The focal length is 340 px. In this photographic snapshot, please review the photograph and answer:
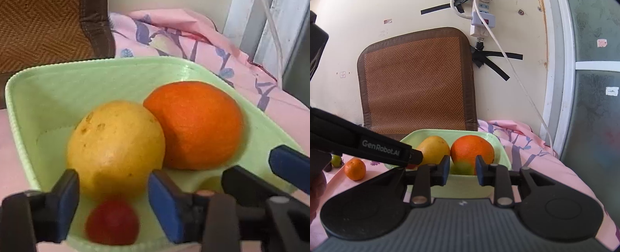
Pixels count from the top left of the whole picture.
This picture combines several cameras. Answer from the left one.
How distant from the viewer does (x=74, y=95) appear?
10.58 inches

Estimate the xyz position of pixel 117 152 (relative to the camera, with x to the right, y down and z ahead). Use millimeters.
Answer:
(-20, 14, 184)

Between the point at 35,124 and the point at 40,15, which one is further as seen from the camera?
the point at 40,15

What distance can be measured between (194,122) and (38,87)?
4.74 inches

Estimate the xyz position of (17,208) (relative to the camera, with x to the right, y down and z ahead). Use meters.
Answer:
(-0.039, 0.025, 0.090)

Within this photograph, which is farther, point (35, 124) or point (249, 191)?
point (35, 124)

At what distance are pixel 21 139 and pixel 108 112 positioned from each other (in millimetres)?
53

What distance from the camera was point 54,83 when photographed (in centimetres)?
25.6

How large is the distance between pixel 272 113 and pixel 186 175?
163 millimetres

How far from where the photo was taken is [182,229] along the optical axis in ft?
0.343

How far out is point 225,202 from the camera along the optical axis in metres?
0.100

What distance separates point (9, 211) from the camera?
0.088 metres

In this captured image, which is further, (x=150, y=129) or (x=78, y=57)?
(x=78, y=57)

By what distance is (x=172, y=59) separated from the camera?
30.7 centimetres

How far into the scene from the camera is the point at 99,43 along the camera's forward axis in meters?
0.370

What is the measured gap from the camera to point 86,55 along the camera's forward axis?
1.171 feet

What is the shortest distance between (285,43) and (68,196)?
44.6cm
